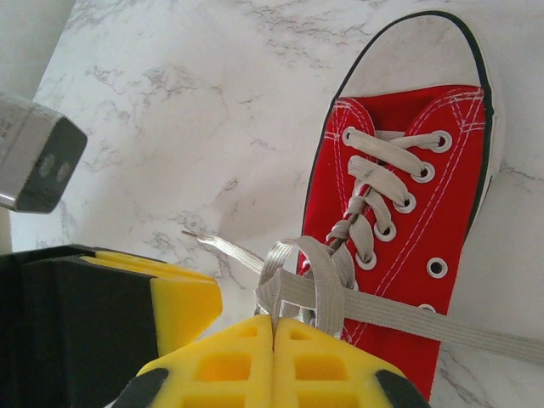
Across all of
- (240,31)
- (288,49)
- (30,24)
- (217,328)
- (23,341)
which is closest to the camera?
(23,341)

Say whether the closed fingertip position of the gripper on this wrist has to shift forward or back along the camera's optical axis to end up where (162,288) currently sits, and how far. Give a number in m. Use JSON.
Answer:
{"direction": "forward", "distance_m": 0.037}

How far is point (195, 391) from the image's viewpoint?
0.193ft

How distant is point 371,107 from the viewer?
0.556ft

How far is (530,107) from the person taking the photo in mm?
165

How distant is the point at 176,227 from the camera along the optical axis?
0.902 ft

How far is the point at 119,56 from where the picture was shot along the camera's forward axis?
40.8cm

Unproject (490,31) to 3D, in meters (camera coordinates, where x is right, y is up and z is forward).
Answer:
(0.122, 0.098, 0.185)

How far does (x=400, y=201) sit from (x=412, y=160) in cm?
1.9

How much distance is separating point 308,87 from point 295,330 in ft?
0.65

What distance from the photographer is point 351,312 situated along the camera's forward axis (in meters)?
0.12

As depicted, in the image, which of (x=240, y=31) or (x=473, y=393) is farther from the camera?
(x=240, y=31)

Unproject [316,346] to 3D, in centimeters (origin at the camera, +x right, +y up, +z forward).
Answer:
(1.0, -3.1, 7.4)

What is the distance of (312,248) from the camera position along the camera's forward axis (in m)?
0.13

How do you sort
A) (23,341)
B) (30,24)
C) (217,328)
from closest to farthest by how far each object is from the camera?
(23,341) → (217,328) → (30,24)

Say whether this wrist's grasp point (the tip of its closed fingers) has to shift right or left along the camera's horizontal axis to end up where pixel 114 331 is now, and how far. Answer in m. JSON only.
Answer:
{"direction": "left", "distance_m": 0.059}

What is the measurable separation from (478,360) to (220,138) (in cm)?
22.4

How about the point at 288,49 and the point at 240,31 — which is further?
the point at 240,31

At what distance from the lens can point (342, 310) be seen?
115mm

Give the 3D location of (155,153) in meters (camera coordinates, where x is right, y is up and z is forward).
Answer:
(-0.110, 0.051, 0.316)

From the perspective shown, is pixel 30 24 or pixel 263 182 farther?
pixel 30 24

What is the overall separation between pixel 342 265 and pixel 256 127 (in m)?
0.15

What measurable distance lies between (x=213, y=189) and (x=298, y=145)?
0.08 metres

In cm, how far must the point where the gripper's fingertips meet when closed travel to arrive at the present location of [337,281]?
3.6

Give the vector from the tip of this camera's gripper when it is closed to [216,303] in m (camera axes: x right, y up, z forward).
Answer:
(-0.026, -0.008, 0.059)

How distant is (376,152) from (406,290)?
62 millimetres

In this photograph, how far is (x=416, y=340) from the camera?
0.13 m
